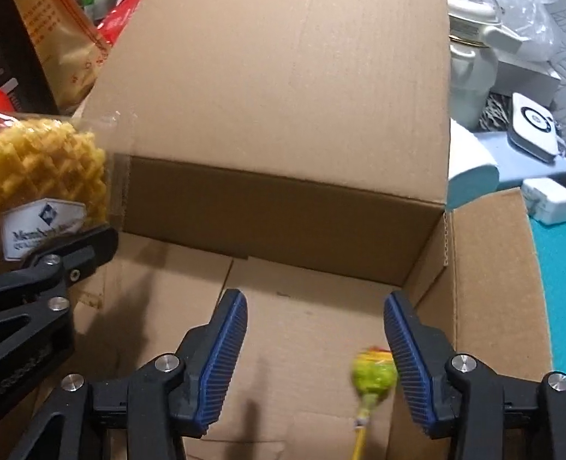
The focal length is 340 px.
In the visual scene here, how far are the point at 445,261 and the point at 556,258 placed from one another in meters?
0.173

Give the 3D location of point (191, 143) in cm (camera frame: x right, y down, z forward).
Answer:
(-5.0, -4.6, 17.5)

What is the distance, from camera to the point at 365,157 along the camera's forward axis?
0.158 m

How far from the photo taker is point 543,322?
7.6 cm

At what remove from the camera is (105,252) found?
0.143 meters

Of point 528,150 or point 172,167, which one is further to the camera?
point 528,150

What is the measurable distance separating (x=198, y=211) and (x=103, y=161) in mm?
73

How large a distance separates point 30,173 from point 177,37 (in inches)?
5.54

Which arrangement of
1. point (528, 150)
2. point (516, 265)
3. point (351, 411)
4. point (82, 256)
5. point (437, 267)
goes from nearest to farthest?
point (516, 265)
point (82, 256)
point (437, 267)
point (351, 411)
point (528, 150)

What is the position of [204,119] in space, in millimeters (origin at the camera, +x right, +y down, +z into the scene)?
(-44, -60, 175)

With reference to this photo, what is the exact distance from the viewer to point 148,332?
0.206m

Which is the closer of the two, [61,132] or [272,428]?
[61,132]

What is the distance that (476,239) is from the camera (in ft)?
0.392

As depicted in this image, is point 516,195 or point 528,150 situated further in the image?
point 528,150

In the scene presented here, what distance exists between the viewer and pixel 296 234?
199 mm

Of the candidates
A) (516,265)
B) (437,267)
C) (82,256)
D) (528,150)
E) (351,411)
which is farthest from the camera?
(528,150)

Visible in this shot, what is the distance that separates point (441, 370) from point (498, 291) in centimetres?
4.4

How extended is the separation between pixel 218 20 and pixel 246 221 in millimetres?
133

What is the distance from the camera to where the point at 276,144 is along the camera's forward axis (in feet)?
0.547

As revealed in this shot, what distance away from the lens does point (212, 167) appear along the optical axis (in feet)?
0.562

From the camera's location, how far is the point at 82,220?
0.419ft

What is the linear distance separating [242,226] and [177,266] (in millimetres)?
66

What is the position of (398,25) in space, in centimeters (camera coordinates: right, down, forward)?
(6.7, -12.1, 16.5)
